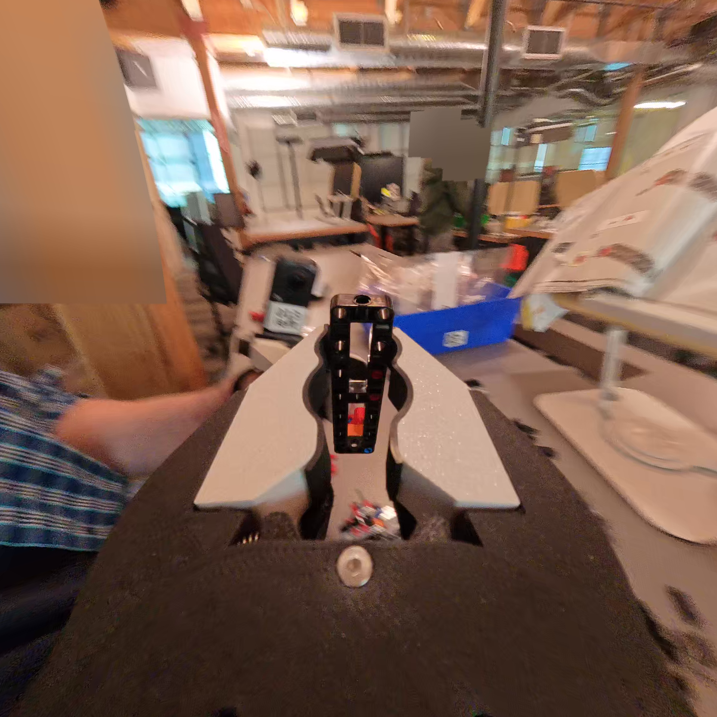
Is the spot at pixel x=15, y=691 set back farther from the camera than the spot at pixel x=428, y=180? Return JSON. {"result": false}
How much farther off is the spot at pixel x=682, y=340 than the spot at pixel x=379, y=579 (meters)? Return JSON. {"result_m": 0.234}
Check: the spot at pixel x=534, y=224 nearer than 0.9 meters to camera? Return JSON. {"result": false}
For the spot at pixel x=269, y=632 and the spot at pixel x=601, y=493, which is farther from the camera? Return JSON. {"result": "spot at pixel x=601, y=493"}
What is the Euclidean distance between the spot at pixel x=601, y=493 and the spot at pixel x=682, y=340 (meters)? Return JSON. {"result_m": 0.172}
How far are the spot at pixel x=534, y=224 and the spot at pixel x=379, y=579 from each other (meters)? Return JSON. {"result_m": 2.710}
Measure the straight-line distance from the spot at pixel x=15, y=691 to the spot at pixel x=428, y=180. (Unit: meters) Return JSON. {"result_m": 3.055}
